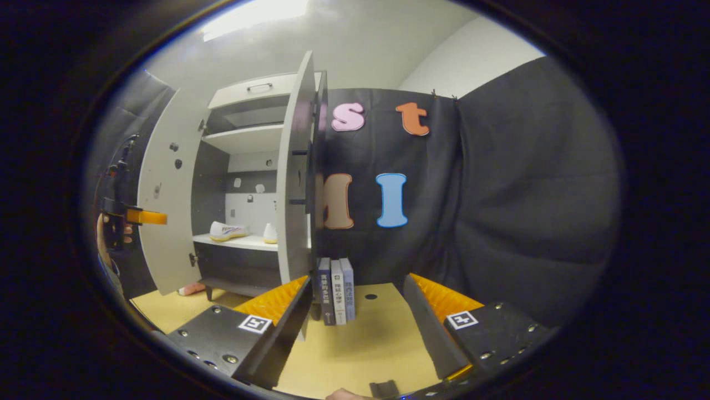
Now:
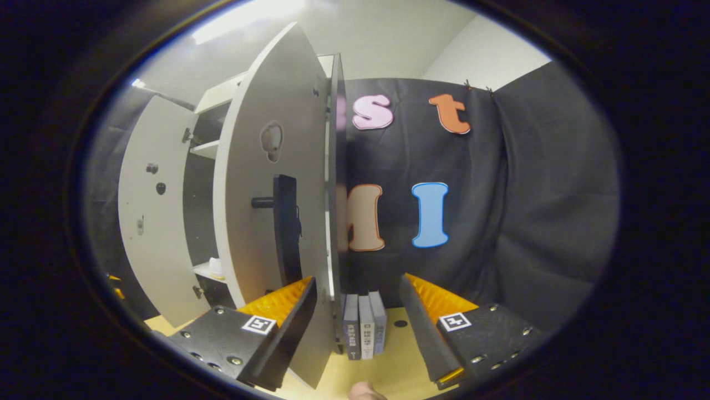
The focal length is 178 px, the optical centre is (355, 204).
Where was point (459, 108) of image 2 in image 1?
[421, 114]
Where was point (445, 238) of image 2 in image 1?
[404, 219]
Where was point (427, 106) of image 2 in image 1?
[393, 113]
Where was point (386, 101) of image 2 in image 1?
[360, 108]
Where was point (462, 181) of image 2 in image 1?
[419, 173]
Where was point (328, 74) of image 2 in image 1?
[317, 87]
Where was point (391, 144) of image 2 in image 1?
[361, 143]
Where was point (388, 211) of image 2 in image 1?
[356, 196]
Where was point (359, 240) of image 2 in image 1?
[332, 219]
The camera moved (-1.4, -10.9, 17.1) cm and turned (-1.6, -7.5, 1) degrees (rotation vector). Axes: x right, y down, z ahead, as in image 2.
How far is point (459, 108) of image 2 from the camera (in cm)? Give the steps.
Same point in image 1: (421, 114)
Lens distortion: too large to triangulate
Estimated depth ~ 66.6 cm
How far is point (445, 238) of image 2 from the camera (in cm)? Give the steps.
Same point in image 1: (404, 219)
Lens distortion: too large to triangulate
Estimated depth ~ 71.0 cm
